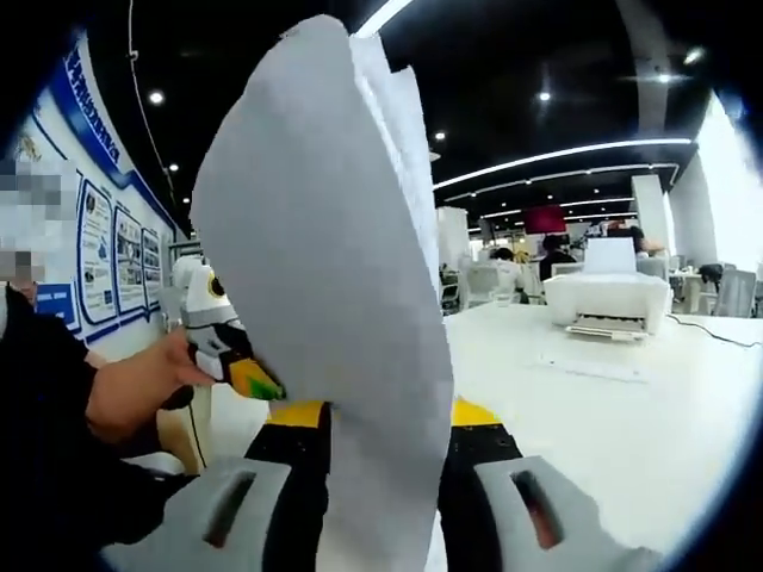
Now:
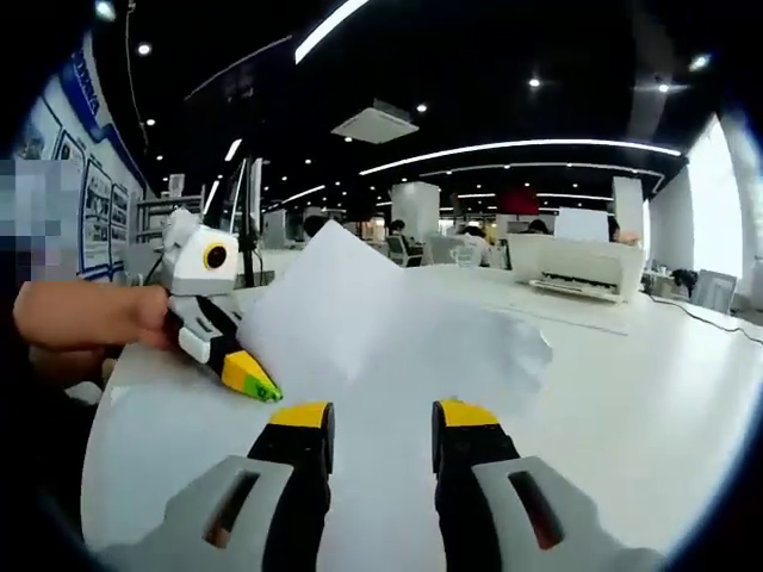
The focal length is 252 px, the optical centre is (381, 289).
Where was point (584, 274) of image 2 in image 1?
[615, 312]
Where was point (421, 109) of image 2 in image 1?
[439, 136]
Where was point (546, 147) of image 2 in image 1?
[564, 157]
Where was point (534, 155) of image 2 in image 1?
[553, 167]
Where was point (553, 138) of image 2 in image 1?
[570, 148]
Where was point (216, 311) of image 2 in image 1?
moved
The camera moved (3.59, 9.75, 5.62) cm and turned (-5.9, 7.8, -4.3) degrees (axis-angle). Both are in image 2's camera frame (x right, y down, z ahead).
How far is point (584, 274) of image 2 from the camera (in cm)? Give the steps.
Same point in image 1: (615, 312)
Lens distortion: too large to triangulate
Estimated depth ≈ 52.1 cm
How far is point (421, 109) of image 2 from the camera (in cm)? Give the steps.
Same point in image 1: (439, 136)
Lens distortion: too large to triangulate
Estimated depth ≈ 259.8 cm
